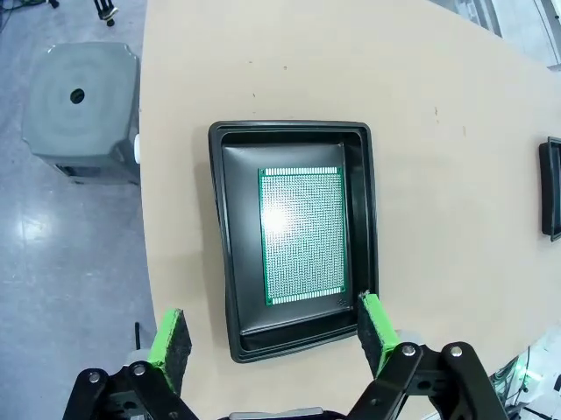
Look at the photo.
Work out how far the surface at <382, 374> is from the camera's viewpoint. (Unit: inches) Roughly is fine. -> 3 in.
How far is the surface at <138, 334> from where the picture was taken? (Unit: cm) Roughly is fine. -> 108 cm.
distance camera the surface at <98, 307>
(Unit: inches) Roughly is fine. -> 40 in.
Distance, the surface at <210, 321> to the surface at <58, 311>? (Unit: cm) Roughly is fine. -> 110 cm.
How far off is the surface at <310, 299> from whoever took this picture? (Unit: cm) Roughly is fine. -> 29 cm.
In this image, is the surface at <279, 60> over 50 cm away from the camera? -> Nope.
